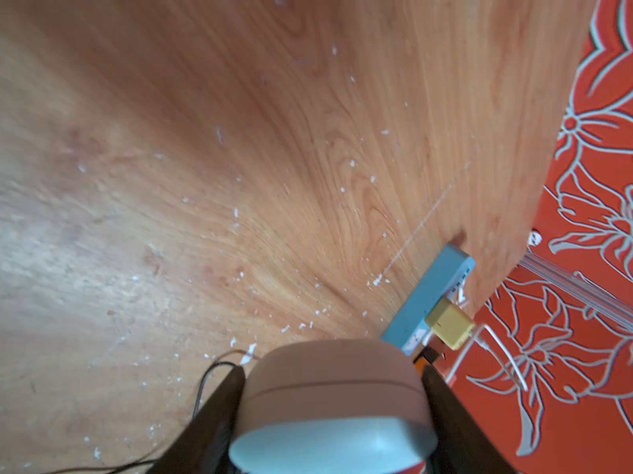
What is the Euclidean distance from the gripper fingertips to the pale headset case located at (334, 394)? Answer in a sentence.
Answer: The Euclidean distance from the gripper fingertips to the pale headset case located at (334, 394) is 2.9 centimetres.
